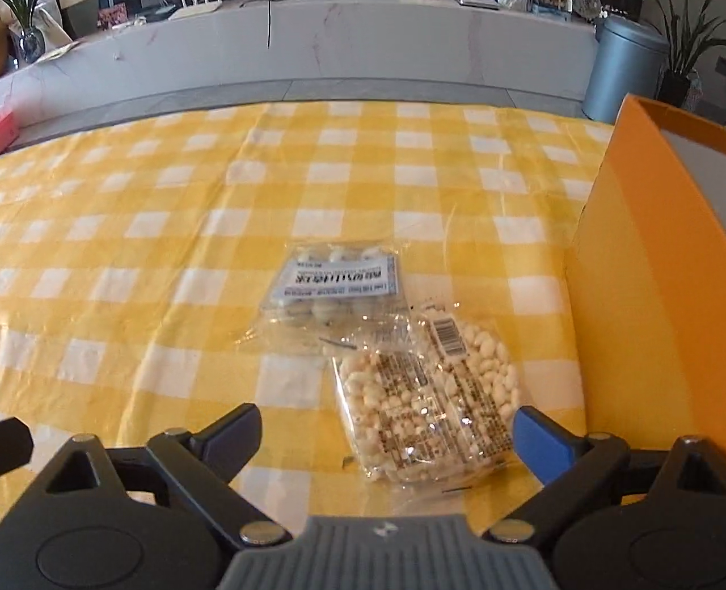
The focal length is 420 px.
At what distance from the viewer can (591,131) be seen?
1.151 feet

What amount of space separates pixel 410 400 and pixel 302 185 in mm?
180

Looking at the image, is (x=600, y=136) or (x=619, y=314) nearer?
(x=619, y=314)

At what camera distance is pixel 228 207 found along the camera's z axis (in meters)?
0.273

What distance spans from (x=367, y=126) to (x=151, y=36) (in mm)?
1450

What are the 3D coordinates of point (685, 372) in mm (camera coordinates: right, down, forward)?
(97, 23, 100)

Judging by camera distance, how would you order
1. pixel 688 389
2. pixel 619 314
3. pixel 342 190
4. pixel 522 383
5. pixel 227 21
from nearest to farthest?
pixel 688 389 < pixel 619 314 < pixel 522 383 < pixel 342 190 < pixel 227 21

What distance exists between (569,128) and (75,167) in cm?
47.7

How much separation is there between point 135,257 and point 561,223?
27.8 centimetres

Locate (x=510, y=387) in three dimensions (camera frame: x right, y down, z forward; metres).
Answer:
(0.061, 0.038, 0.167)

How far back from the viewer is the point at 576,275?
0.210 meters

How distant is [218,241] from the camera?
0.826 feet

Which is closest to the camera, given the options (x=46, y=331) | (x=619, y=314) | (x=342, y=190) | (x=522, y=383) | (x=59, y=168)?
(x=619, y=314)

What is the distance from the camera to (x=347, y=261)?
20.0cm

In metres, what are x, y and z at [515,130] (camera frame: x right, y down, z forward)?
(0.133, -0.147, 0.340)

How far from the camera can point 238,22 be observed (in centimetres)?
121.0

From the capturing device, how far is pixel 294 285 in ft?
0.593

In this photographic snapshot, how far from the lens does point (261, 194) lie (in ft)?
0.917

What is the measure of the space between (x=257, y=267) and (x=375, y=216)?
3.12 inches

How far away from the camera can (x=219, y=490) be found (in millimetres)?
67

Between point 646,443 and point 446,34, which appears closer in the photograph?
point 646,443

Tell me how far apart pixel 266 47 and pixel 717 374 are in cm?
155.8

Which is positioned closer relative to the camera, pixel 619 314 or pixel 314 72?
pixel 619 314
